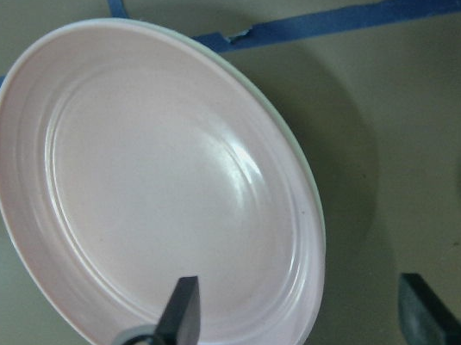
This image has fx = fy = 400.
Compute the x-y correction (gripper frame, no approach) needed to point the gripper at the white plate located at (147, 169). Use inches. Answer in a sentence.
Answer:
Shift 3.1 inches to the left and 1.5 inches up.
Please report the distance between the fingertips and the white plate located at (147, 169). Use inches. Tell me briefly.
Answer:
4.4 inches, roughly.
